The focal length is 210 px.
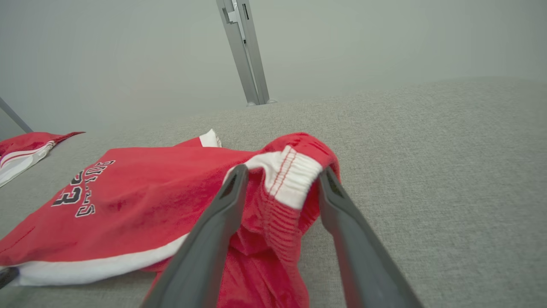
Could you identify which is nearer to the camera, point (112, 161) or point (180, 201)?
point (180, 201)

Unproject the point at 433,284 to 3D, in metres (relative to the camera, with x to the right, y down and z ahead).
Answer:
(0.099, 0.081, 0.126)

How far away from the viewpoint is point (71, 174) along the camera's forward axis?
300 mm

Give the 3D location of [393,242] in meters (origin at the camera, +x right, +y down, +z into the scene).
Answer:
(0.086, 0.064, 0.149)

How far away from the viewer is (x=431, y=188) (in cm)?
17.5

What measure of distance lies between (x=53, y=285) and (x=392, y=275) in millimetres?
264

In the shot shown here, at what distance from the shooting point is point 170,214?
5.86 inches

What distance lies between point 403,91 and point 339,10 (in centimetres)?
31.7

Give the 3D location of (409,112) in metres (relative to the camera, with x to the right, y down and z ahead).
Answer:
(0.173, -0.051, 0.266)

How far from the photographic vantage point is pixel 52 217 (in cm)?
18.4

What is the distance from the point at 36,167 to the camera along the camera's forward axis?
352 mm

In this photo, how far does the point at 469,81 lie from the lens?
305 mm

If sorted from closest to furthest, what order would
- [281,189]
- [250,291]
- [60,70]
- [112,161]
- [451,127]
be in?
[281,189] → [250,291] → [112,161] → [451,127] → [60,70]

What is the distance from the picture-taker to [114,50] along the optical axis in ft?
2.014

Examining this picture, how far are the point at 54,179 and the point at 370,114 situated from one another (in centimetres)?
46.3

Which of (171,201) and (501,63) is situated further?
(501,63)

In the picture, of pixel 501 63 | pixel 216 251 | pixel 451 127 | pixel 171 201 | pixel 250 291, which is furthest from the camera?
pixel 501 63

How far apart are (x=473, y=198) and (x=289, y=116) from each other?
22.2cm

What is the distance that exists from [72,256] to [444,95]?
1.478 feet

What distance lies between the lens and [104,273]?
0.150 meters

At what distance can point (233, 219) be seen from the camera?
0.084 meters

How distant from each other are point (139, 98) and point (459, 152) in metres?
0.838
